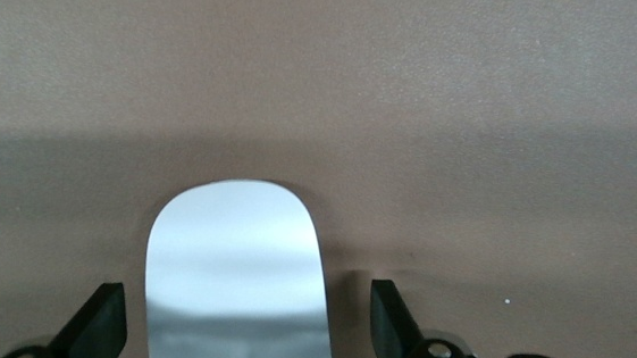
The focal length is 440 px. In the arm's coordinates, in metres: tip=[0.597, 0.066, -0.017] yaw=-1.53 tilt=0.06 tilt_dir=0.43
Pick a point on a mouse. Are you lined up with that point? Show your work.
Mouse: pixel (235, 292)
Going straight down, the gripper lands at: (249, 291)
Error right in the picture ≈ -0.003 m
Error up in the picture ≈ 0.009 m
Picture right, in the arm's axes = (cos(yaw), sin(yaw)) = (cos(-1.53), sin(-1.53)) = (0.041, -0.999)
Picture up, in the arm's axes = (-sin(yaw), cos(yaw)) = (0.999, 0.041)
Move = error right × picture right + error up × picture up = -0.003 × (0.041, -0.999) + 0.009 × (0.999, 0.041) = (0.009, 0.003) m
Target = tip + move = (0.597, 0.066) + (0.009, 0.003) = (0.606, 0.069) m
Length of the move = √(0.009² + 0.003²) = 0.009 m
Lined up (within 0.02 m)? 0.009 < 0.02, so yes
